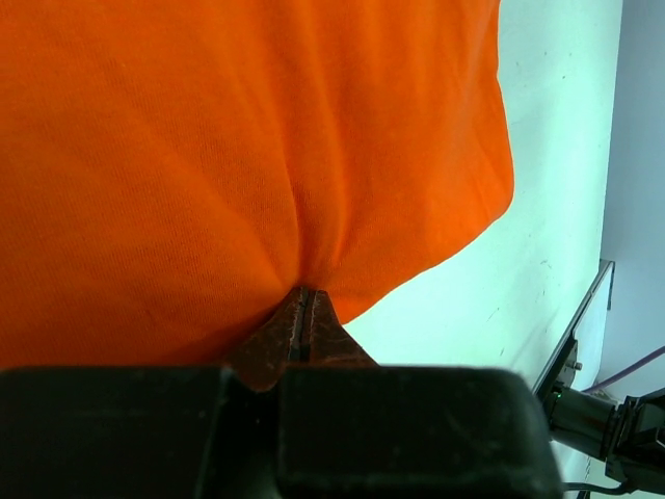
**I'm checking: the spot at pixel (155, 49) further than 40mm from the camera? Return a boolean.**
True

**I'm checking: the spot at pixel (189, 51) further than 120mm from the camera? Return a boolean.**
False

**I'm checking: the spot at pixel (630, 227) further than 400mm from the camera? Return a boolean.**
True

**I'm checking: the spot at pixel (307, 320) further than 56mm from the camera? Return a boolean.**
True

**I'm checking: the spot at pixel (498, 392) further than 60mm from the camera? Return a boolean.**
False

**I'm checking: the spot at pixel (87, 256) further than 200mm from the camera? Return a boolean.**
False

